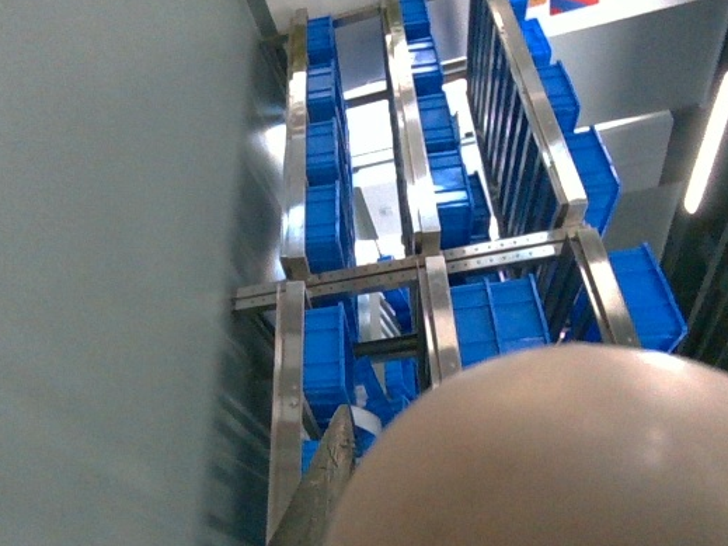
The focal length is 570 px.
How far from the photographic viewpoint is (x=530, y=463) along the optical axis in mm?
72

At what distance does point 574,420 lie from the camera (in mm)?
74

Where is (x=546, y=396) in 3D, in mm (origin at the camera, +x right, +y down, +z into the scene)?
(25, 17, 78)

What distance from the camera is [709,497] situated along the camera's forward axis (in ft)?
0.214

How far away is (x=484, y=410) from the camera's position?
0.080m

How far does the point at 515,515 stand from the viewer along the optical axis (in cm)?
6.8

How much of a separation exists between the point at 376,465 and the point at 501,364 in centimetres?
2.4

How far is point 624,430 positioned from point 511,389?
15mm

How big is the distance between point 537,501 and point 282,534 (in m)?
0.045

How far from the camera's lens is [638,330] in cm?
179.5

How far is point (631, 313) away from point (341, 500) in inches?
76.85

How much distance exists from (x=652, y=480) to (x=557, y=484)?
0.43 inches

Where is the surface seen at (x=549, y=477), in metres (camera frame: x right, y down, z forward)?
(0.023, 0.025, 0.070)

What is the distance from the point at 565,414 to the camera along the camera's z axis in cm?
7.5

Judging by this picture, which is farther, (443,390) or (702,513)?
(443,390)

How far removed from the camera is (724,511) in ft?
0.211

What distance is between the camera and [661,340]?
1750 mm

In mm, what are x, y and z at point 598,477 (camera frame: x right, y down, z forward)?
(28, 25, 69)
